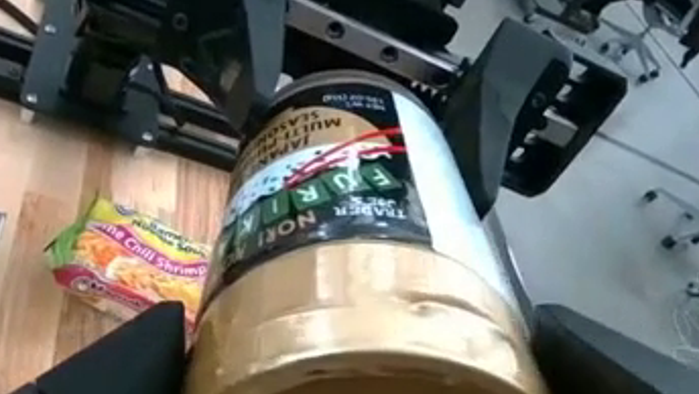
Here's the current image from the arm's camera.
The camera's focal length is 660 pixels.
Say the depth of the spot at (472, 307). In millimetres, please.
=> around 91 millimetres
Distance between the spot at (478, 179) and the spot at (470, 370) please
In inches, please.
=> around 3.5 inches
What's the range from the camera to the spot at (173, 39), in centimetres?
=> around 20.4 centimetres
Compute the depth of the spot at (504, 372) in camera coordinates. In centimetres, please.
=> around 8.4 centimetres
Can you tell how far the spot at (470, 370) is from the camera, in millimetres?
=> around 81 millimetres
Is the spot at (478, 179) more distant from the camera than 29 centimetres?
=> no
